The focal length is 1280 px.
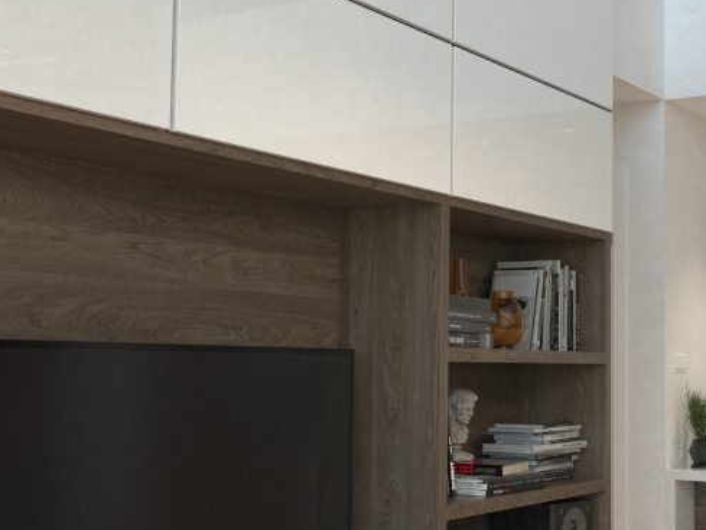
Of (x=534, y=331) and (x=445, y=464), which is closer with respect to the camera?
(x=445, y=464)

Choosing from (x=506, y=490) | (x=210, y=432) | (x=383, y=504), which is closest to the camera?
(x=210, y=432)

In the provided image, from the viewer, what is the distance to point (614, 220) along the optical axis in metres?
5.41

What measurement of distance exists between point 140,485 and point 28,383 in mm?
352

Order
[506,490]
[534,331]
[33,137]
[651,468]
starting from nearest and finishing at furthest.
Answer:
[33,137] → [506,490] → [534,331] → [651,468]

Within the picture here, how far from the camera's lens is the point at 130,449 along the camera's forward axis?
2.55m

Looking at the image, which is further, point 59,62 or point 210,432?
point 210,432

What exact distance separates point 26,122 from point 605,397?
2.30 m

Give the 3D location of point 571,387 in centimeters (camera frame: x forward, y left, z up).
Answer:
(404, -69, -39)

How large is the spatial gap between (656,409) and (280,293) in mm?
2592

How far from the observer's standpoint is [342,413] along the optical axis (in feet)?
10.3

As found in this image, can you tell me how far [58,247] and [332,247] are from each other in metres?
0.92

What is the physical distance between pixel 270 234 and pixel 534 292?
1.02 meters

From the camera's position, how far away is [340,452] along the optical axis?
3.11 metres

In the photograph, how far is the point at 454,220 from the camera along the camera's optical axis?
3548 millimetres

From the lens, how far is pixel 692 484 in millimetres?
5348

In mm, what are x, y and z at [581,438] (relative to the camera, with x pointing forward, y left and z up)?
(4012, -722, -549)

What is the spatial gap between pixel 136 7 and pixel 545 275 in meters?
1.88

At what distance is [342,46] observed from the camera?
2.84 m

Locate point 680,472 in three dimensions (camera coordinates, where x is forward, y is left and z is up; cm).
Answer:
(517, -134, -85)

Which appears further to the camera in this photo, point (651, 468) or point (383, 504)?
point (651, 468)

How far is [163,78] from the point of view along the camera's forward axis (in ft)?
7.80

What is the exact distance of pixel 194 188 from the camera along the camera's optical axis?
292cm
